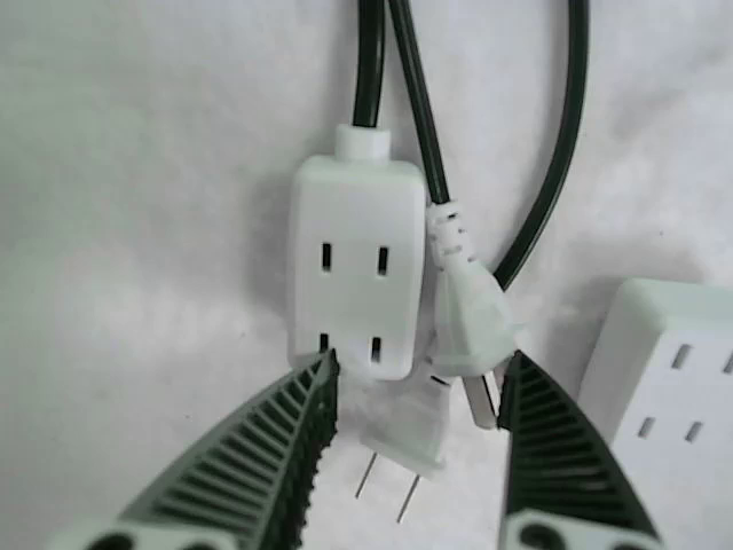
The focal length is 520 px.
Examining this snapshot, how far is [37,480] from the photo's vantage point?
16.0 cm

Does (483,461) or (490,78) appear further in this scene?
(483,461)

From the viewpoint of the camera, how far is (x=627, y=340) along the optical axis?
0.128 metres

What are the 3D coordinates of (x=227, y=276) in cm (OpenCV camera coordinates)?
(-3.5, 0.1, 13.3)

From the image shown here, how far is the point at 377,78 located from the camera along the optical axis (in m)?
0.106

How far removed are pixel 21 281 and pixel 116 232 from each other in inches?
1.20

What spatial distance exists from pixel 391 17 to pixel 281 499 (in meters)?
0.094

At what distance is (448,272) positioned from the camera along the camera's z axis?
118 mm

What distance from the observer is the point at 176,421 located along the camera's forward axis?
149 millimetres

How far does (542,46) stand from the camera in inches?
4.40

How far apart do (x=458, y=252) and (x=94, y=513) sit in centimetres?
14.3

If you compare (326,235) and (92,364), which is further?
(92,364)

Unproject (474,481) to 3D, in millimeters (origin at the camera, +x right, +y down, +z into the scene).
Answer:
(33, 63, 157)

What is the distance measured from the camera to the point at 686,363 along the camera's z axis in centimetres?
12.2

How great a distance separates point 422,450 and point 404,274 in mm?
53

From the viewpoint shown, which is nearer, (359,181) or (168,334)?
(359,181)

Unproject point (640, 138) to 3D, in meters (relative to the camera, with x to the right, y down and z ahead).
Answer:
(0.063, -0.031, 0.118)

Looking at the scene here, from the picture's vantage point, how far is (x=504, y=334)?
12.0 cm

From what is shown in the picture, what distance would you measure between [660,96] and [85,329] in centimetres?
15.3

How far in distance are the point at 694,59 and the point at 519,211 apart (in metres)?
0.048

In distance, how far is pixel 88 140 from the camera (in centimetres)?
12.1
